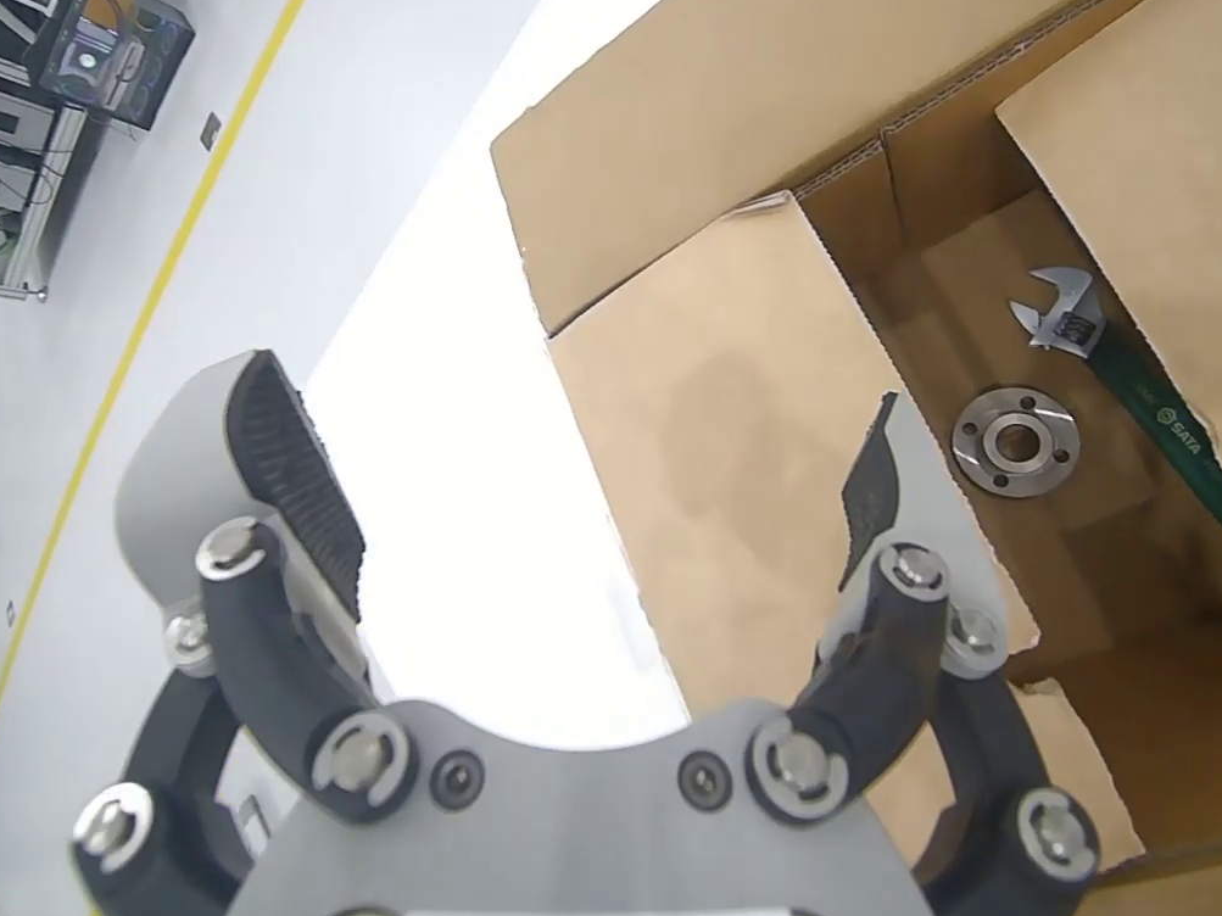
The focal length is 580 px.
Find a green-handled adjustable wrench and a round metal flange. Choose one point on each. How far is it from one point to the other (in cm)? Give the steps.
Green-handled adjustable wrench: pixel (1077, 325), depth: about 27.1 cm
Round metal flange: pixel (1013, 442), depth: about 28.8 cm
Offset in the image plane: about 6.2 cm
Depth offset = 28.8 - 27.1 = 1.7 cm
Total distance = sqrt(offset in the image plane^2 + depth offset^2) = sqrt(6.2^2 + 1.7^2) = 6.4 cm
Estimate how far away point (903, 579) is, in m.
0.08
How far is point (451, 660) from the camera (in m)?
0.49
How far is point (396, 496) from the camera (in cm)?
54.0
